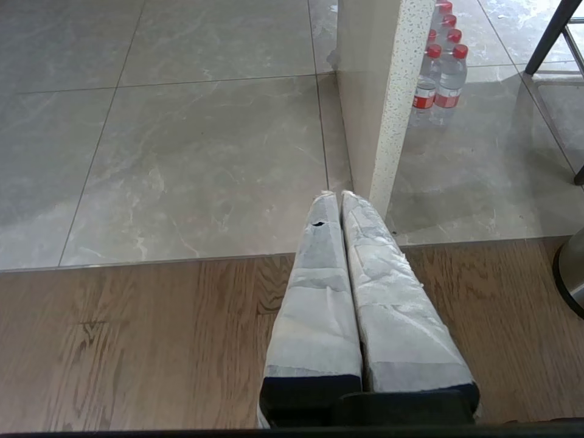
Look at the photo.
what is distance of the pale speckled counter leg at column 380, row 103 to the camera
59.2 centimetres
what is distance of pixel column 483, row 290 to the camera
80.5 centimetres
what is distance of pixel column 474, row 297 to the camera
79.8 centimetres
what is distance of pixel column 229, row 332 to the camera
78.1 centimetres
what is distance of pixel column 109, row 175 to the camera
102.7 centimetres
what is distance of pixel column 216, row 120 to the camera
112.6 centimetres
